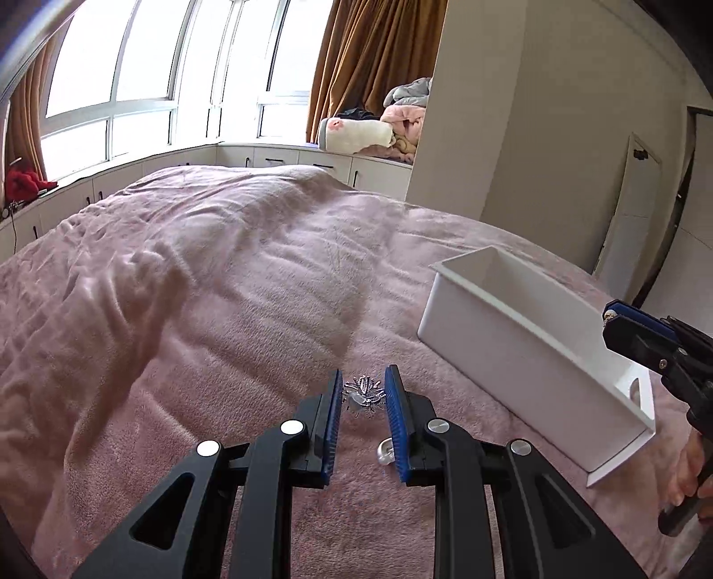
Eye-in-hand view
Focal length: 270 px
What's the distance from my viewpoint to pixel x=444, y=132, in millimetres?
About 1013 mm
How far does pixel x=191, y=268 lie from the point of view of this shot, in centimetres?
About 29.1 cm
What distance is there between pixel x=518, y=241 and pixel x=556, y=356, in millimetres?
About 632 mm
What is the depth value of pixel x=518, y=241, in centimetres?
About 69.4 cm
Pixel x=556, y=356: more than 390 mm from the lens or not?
No
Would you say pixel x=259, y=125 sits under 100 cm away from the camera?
No
